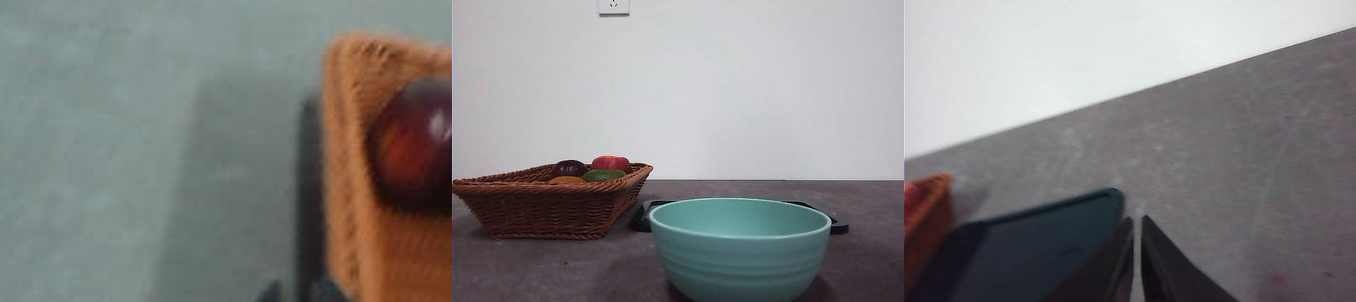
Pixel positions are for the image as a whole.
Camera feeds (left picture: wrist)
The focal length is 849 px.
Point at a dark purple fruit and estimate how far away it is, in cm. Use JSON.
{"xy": [434, 143], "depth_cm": 39.5}
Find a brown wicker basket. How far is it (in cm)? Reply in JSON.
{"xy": [430, 297], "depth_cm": 37.2}
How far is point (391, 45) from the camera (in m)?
0.463
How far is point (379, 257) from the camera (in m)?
0.385
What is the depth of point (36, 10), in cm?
52.4
